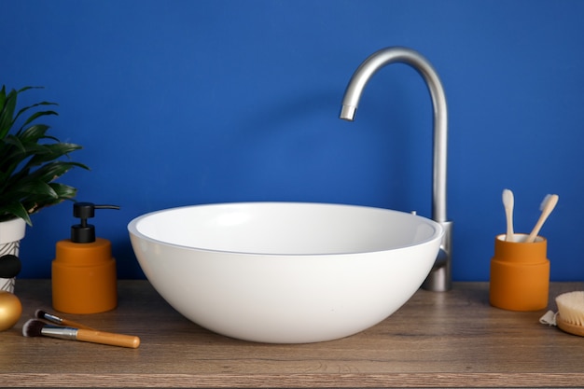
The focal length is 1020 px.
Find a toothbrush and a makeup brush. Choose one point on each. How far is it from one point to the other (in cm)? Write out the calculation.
Toothbrush: at (508, 213), depth ≈ 148.0 cm
Makeup brush: at (78, 334), depth ≈ 131.7 cm
Gap in the image plane ≈ 61.0 cm
Depth gap = 148.0 − 131.7 = 16.3 cm
Straight-line distance = √(gap in the image plane² + depth gap²) = √(61.0² + 16.3²) = 63.1 cm
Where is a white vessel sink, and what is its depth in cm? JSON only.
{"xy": [285, 267], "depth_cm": 121.3}
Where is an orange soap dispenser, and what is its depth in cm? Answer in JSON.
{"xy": [84, 268], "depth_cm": 142.9}
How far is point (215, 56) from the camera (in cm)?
160.5
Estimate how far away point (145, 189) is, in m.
1.628
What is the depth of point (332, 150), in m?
1.625
